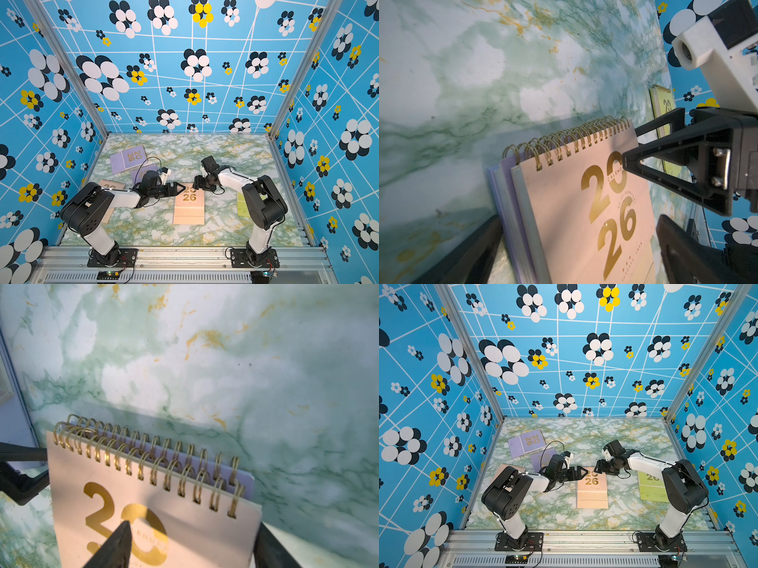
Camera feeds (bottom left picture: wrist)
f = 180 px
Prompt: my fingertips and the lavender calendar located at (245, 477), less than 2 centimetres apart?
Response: No

